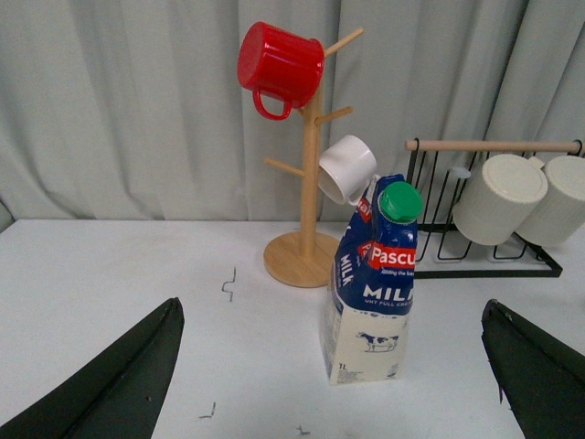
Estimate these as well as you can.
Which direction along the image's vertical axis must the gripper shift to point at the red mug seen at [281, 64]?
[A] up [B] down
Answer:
A
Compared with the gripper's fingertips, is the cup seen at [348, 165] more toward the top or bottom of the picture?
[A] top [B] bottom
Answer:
A
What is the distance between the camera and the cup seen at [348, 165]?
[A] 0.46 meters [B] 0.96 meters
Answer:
A
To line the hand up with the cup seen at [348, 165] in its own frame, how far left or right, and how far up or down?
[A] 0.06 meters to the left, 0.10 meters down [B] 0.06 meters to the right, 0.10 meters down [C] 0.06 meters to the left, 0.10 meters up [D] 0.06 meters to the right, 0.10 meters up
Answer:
B
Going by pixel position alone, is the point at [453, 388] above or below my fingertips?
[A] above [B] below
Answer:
B
